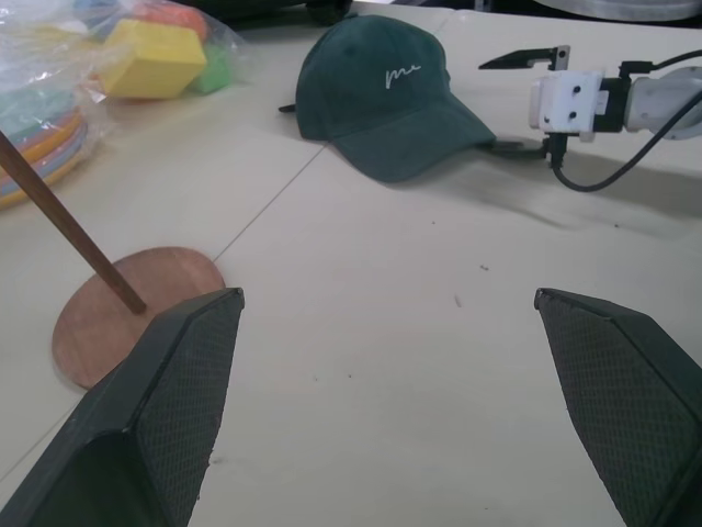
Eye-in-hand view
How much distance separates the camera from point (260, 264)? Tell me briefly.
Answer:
Point (260, 264) lies at roughly 38.2 centimeters from the camera.
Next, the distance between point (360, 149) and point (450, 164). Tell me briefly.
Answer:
Straight-line distance, point (360, 149) to point (450, 164): 9.5 centimeters.
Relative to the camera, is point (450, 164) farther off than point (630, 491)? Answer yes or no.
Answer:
yes
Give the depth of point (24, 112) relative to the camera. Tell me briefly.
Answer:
Looking through the camera, point (24, 112) is about 44.3 centimeters away.
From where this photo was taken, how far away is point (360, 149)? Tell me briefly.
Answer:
The z-distance from the camera to point (360, 149) is 45.6 centimeters.
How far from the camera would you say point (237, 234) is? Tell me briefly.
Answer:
Point (237, 234) appears at a camera distance of 41.0 centimeters.
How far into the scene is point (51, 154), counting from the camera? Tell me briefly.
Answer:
The scene depth at point (51, 154) is 44.9 centimeters.
